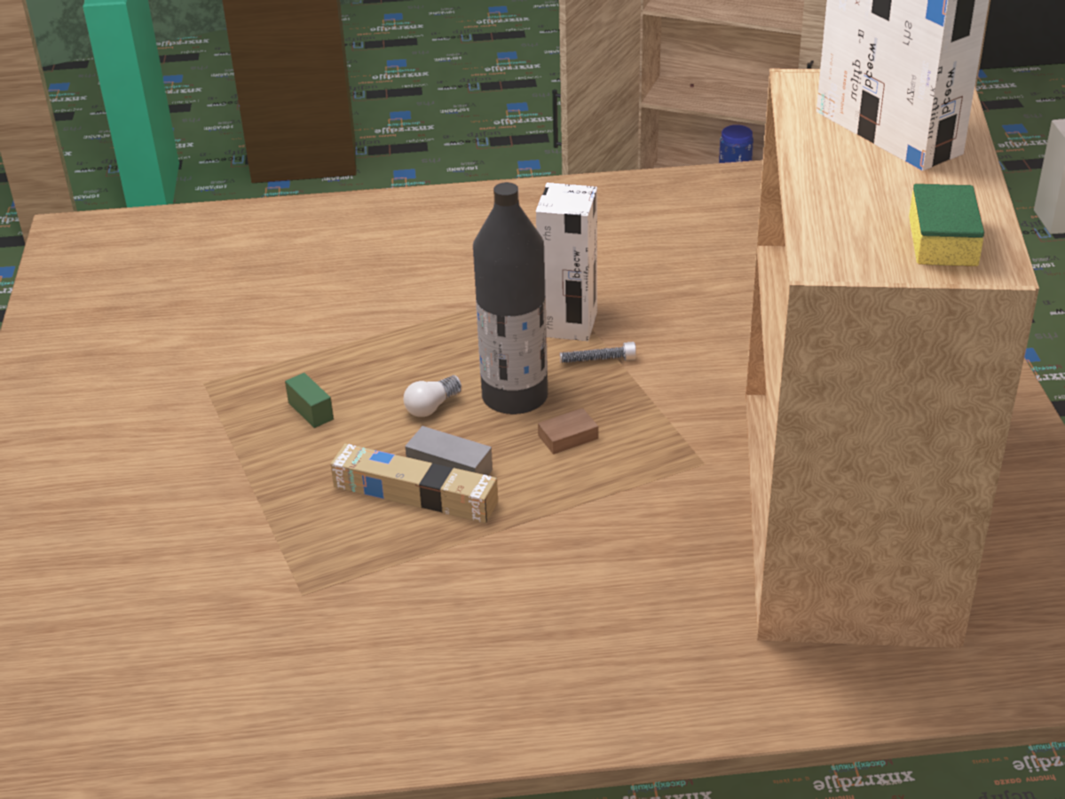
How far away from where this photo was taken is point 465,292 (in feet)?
7.291

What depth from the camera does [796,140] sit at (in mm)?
1599

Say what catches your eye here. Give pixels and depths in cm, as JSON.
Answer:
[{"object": "box", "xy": [569, 258], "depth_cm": 204.1}, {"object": "bulb", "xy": [429, 395], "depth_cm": 197.2}]

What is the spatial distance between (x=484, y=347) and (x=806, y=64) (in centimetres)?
173.5

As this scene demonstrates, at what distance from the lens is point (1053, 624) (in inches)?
66.33

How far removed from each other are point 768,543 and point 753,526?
222 millimetres

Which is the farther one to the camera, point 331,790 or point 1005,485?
point 1005,485

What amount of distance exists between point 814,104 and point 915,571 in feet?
1.669

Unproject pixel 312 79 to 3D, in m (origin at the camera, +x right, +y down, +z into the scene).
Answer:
(-0.528, -0.769, 3.703)

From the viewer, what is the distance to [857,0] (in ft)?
5.020

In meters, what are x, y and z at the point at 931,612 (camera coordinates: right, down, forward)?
(0.422, 0.225, 1.631)

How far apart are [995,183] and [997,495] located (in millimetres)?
477

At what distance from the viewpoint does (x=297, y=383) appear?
2.000m

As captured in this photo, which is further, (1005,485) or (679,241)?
(679,241)

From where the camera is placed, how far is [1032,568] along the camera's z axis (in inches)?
69.01

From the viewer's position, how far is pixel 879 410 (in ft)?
4.825

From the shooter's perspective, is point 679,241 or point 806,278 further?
point 679,241

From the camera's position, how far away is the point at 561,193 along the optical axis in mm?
2038
